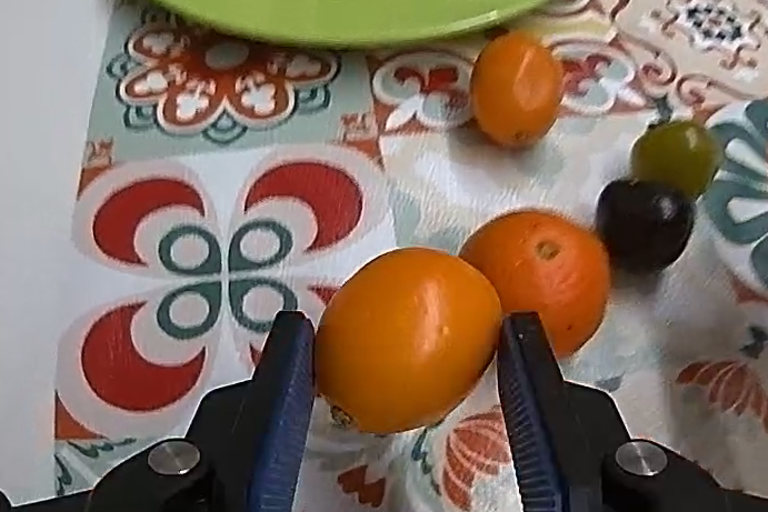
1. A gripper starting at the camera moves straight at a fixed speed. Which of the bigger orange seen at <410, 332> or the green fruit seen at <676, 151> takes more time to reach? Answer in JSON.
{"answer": "the green fruit"}
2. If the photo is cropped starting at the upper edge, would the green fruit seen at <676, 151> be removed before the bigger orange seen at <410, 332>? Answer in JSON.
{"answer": "yes"}
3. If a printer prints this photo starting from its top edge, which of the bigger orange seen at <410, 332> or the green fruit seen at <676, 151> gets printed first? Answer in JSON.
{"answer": "the green fruit"}
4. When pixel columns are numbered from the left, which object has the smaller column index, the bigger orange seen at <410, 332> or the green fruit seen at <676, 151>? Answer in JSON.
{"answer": "the bigger orange"}
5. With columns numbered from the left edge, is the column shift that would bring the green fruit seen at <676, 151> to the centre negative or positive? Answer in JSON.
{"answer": "negative"}
